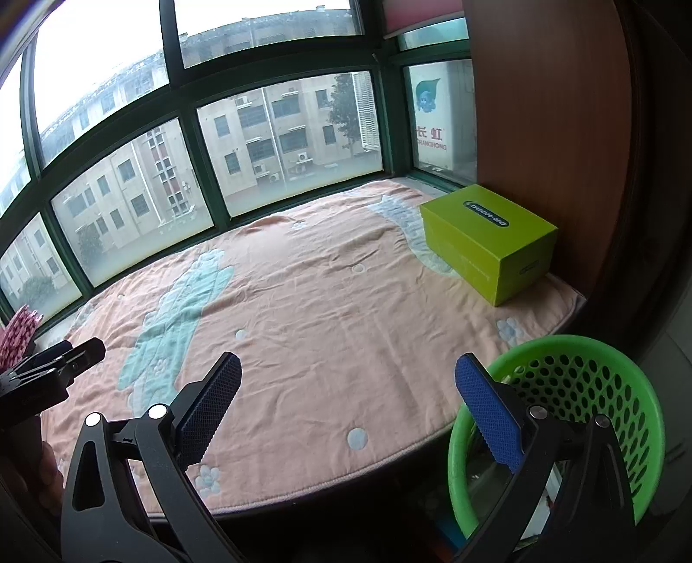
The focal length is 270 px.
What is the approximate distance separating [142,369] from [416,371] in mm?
463

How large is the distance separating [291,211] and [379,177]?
33.9cm

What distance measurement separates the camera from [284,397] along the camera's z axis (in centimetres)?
29.7

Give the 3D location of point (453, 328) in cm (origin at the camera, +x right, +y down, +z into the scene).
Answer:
(14.0, 6.4, 33.3)

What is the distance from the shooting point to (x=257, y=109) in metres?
0.635

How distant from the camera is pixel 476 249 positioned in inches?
13.27

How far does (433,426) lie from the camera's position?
9.28 inches

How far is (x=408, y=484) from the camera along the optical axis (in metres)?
0.342

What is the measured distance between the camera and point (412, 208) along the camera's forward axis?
2.135ft

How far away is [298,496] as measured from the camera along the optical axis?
0.197 metres

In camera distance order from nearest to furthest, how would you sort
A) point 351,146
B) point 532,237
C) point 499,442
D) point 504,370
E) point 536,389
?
point 499,442
point 504,370
point 536,389
point 532,237
point 351,146

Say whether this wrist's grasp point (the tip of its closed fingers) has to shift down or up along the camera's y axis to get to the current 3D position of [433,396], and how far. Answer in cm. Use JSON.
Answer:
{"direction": "down", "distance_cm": 9.1}

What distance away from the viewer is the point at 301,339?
14.58 inches

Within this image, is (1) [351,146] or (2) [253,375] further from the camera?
(1) [351,146]

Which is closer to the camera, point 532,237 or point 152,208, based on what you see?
point 532,237

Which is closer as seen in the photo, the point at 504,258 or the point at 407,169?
the point at 504,258

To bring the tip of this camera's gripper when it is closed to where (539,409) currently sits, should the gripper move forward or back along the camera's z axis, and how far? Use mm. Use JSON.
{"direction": "back", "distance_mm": 66}

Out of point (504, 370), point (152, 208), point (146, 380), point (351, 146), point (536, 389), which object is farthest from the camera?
point (351, 146)

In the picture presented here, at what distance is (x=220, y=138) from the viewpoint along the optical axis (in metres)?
0.636

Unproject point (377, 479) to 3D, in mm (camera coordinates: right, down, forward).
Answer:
(31, 207, 220)

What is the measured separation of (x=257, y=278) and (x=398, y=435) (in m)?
0.397

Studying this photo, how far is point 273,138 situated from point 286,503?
84.5cm

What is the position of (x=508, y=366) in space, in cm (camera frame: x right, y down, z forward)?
(17.2, 9.2, 23.7)

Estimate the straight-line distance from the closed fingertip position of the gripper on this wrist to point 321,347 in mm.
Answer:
232

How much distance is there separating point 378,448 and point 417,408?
60mm

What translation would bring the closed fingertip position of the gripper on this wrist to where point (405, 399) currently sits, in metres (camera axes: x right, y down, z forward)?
(0.062, 0.095, 0.139)

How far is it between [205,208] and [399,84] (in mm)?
745
